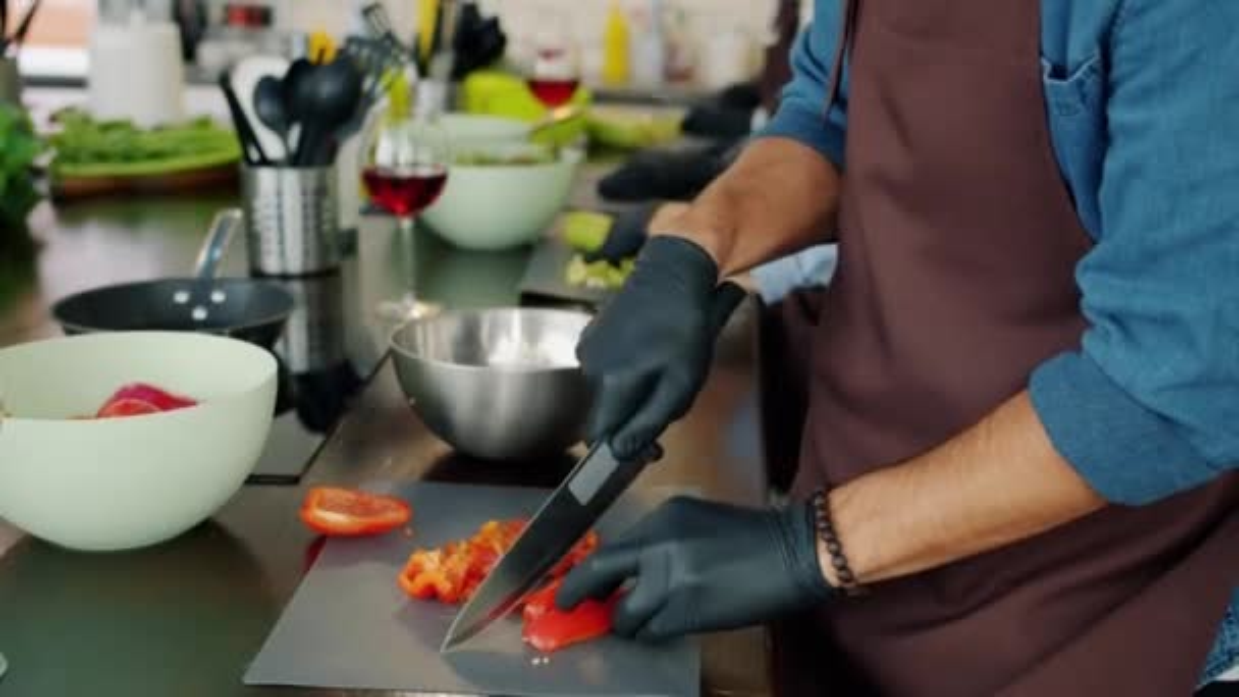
**Question:** Would you say the point at x=940, y=325 sits under 1 metre away from the camera?
[A] No
[B] Yes
**Answer:** [A]

**Question:** distance from the black latex glove at x=704, y=569 to the wine glass at x=404, y=184?
[A] 1.22 metres
[B] 0.59 metres
[C] 0.85 metres
[D] 1.75 metres
**Answer:** [C]

**Question:** Tell which is farther away: the frying pan or the chef's knife at x=563, y=520.
[A] the chef's knife
[B] the frying pan
**Answer:** [B]

**Question:** Estimate the real-world distance between the point at x=1030, y=504 and the chef's knife at x=563, y=520.
[A] 1.29 metres
[B] 0.34 metres
[C] 0.66 metres
**Answer:** [B]

**Question:** how about the point at x=404, y=137, is it farther than 4 metres from the camera
[A] No
[B] Yes
**Answer:** [A]

**Question:** Going by depth from the camera, is the stainless steel mixing bowl at x=496, y=380 the nearer one relative to the wine glass at x=404, y=184?
[A] No
[B] Yes
**Answer:** [B]

